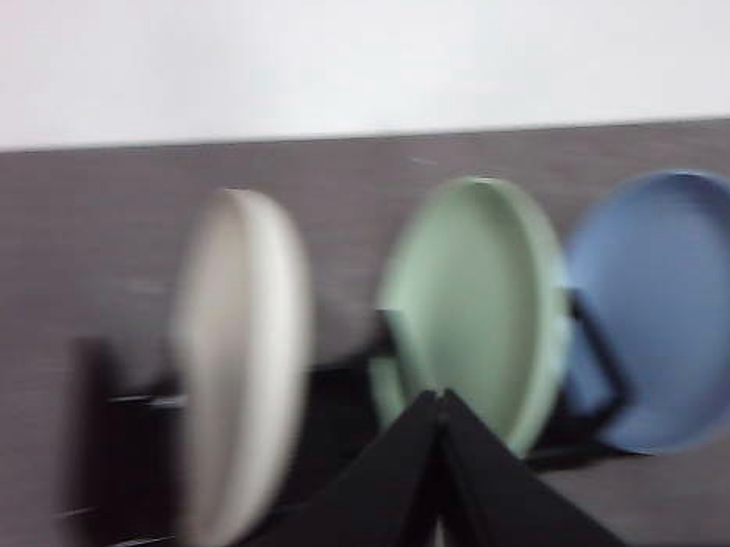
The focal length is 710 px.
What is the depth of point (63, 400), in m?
0.497
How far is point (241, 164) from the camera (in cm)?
70.7
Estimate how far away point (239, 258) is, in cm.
41.4
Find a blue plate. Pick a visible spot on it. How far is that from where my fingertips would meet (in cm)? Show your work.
Where the fingertips would meet: at (442, 440), depth ≈ 12.3 cm
Blue plate: at (677, 261), depth ≈ 53.0 cm
Ahead = object depth - fingertip depth = 53.0 - 12.3 = 40.7 cm
Right of the fingertips ≈ 17.8 cm
Down from the fingertips ≈ -3.6 cm
Total distance = √(ahead² + right² + down²) = √(40.7² + 17.8² + (-3.6)²) = 44.6 cm
